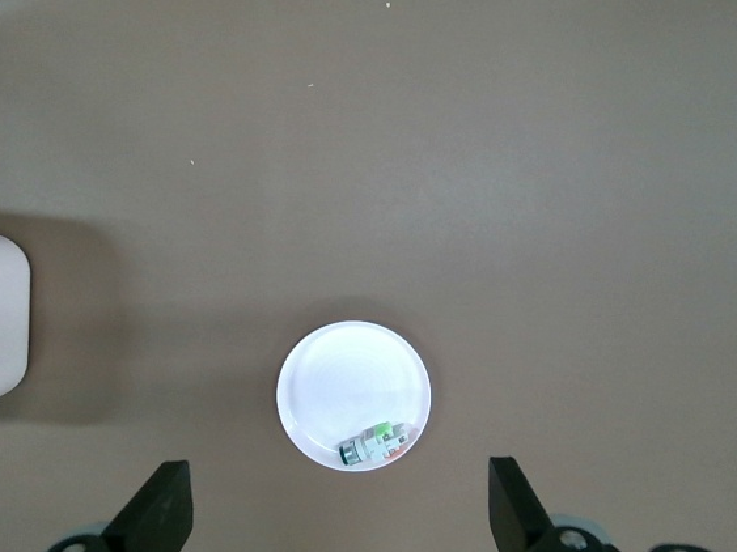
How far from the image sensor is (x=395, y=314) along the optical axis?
0.612 meters

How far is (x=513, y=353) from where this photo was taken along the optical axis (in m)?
0.613

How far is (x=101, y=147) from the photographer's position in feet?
1.987

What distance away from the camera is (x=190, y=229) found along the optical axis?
61.0cm

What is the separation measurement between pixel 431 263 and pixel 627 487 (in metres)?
0.374

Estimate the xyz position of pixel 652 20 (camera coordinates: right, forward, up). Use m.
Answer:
(0.330, 0.585, 0.298)

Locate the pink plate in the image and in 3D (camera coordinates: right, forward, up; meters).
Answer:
[346, 381], at (-0.027, 0.616, -0.129)

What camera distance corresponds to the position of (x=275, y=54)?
1.952 ft

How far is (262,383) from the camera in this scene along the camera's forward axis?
621mm

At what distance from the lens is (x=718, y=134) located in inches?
23.28

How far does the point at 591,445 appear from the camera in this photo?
2.028 ft

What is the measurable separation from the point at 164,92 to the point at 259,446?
0.443m

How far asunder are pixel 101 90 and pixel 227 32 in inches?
6.49

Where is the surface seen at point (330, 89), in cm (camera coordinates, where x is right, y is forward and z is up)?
(-4.4, 59.7, 21.9)

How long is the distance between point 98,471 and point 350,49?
60.3cm
